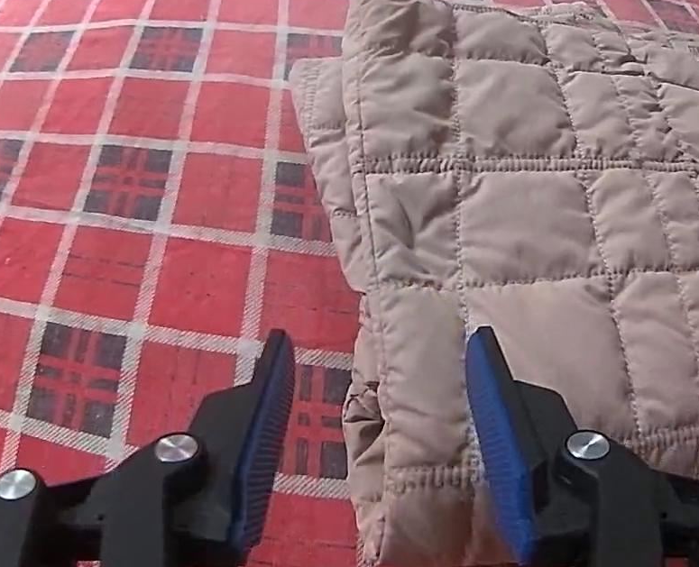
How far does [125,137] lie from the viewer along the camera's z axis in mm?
264

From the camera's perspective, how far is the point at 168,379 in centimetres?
20.4

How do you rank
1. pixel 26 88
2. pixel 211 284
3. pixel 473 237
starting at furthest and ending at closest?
pixel 26 88 → pixel 211 284 → pixel 473 237

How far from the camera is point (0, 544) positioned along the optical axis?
5.8 centimetres

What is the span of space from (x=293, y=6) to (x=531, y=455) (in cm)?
32.2

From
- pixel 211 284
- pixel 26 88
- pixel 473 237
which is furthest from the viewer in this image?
pixel 26 88

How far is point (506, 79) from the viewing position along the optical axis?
23.1 centimetres

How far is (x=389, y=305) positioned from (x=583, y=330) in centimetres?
6.4

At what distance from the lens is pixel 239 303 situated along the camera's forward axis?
0.22 m

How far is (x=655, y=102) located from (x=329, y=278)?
18.0cm

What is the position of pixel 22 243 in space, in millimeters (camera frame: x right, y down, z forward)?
(-154, -13, 231)

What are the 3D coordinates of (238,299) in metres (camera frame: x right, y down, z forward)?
(-0.045, 0.007, 0.223)

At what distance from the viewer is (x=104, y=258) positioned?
0.753 ft

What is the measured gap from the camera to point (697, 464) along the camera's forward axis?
0.490 feet

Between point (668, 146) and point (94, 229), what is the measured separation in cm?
26.6

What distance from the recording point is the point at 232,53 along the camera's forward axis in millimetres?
297

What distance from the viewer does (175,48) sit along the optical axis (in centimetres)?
29.8

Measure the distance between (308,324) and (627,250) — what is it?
0.411 ft

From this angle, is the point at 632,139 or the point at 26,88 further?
the point at 26,88

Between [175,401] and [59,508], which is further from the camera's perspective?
[175,401]

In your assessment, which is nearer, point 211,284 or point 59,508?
point 59,508

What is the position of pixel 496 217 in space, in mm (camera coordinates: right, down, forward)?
(53, -23, 195)
